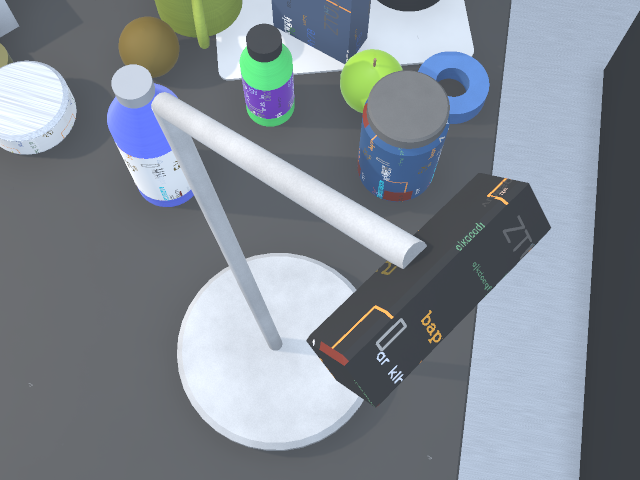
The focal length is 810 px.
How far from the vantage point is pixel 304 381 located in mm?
667

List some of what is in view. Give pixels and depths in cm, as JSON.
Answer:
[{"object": "bottle", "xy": [145, 138], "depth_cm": 62.8}]

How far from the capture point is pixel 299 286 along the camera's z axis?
696 millimetres

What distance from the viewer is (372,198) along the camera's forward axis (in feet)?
2.446

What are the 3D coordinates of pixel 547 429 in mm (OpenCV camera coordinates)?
(374, 312, 1330)

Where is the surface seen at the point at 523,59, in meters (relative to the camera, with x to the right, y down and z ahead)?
(0.399, -0.354, 1.585)

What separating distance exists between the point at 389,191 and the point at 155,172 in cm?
20.5

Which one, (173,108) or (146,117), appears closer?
(173,108)

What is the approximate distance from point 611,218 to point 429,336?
1187 millimetres

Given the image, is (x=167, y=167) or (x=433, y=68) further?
(x=433, y=68)

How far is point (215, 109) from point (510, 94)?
921 millimetres

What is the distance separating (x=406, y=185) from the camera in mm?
706

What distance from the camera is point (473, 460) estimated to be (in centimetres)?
131.2

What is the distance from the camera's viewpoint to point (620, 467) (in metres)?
1.126

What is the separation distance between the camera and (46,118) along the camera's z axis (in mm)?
734

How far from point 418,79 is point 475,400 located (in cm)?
81.8

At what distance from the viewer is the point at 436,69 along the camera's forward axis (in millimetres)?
773
